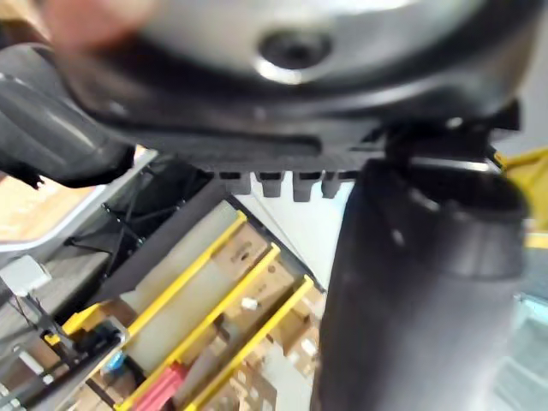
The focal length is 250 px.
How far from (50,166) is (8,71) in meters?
0.154

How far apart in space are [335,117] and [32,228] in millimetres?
561

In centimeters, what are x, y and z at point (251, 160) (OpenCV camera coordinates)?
(-0.9, -1.6, 7.0)

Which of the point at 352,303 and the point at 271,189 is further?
the point at 271,189

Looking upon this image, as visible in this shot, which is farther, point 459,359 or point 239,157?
point 239,157

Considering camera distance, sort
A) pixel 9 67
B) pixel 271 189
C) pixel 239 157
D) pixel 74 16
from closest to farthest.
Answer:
pixel 74 16 → pixel 239 157 → pixel 271 189 → pixel 9 67

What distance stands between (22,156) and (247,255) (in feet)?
4.237

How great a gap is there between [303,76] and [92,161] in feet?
1.538

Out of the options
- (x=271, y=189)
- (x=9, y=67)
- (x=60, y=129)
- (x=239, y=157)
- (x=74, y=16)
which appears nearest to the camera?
(x=74, y=16)

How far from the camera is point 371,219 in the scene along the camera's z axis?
50mm

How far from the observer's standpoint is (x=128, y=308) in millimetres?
1623

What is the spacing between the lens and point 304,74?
1.67 inches

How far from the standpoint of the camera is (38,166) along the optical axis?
1.100 feet

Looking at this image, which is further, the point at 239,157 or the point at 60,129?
the point at 60,129

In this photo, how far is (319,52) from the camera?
4.1 cm

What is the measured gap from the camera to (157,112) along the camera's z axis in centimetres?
4.7

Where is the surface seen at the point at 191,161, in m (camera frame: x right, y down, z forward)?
(-0.027, -0.017, 0.074)

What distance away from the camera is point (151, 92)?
0.045 m

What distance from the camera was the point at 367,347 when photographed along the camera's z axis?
5.1cm

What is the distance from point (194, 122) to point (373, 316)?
5.1 centimetres

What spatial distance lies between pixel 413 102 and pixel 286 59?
2.3 centimetres

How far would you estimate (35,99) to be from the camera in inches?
10.55

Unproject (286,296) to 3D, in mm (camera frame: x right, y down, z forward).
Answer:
(5, 472, 1553)
